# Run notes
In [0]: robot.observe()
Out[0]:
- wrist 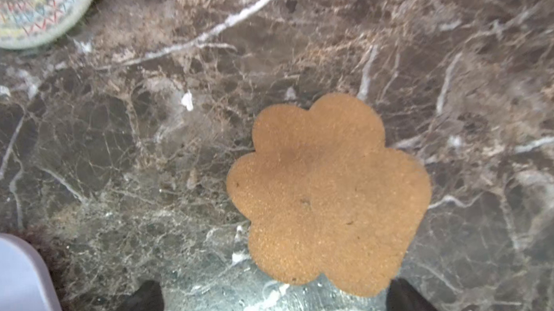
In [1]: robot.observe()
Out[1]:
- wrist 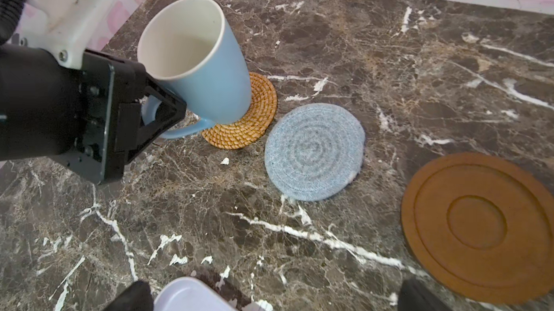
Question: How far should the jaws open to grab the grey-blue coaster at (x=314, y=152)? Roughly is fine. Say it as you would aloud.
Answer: Ten centimetres.

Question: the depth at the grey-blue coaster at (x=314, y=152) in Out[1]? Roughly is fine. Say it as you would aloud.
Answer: Twenty-eight centimetres.

